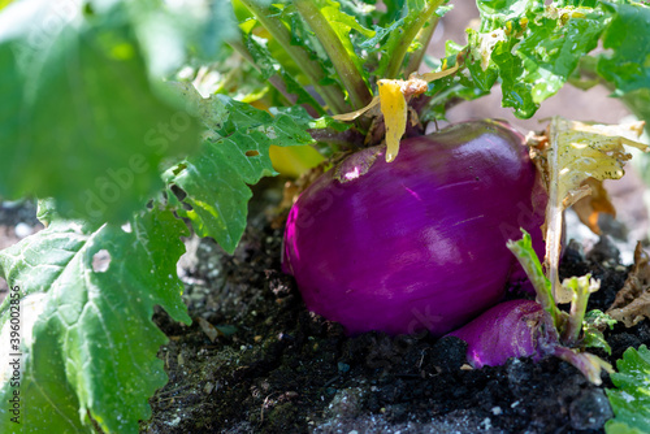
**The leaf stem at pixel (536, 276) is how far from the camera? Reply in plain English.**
Roughly 30.6 cm from the viewpoint.

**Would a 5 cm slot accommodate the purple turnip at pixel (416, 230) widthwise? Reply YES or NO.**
NO.

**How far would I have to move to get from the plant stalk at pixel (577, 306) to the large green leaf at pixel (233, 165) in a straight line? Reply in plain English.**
The distance is about 12.8 cm.

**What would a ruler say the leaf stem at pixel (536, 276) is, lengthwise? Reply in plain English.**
That's around 3.6 cm.

